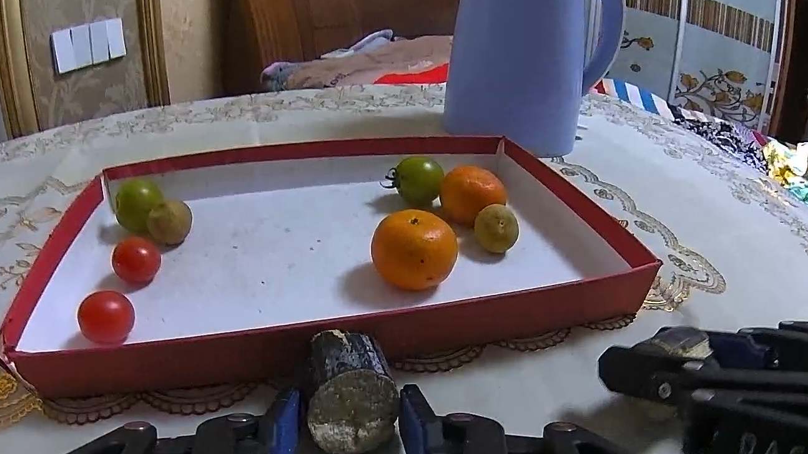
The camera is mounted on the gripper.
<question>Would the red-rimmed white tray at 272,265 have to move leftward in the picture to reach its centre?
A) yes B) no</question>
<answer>B</answer>
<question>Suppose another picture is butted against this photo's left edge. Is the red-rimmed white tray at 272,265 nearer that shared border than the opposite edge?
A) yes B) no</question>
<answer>A</answer>
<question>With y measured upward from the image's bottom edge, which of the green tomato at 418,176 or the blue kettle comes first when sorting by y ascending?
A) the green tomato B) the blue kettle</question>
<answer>A</answer>
